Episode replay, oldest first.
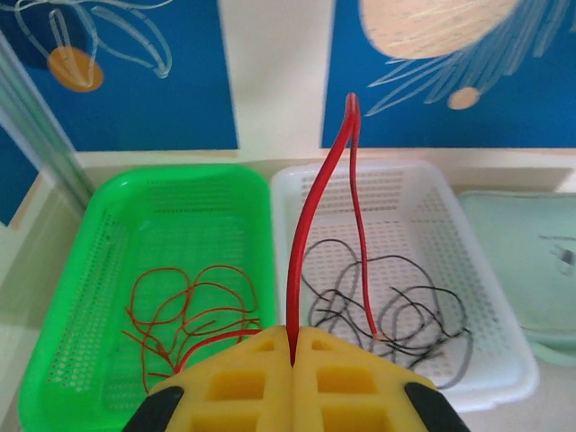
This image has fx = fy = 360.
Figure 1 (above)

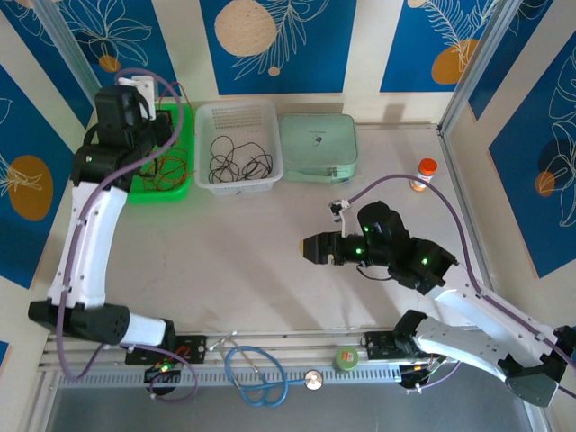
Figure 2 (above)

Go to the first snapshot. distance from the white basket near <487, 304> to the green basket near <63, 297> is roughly 0.513m
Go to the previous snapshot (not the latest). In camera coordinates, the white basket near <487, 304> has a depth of 0.425m.
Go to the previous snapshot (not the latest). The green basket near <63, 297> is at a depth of 0.424m.
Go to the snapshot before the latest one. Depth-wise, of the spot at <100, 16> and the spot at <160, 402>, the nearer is the spot at <160, 402>.
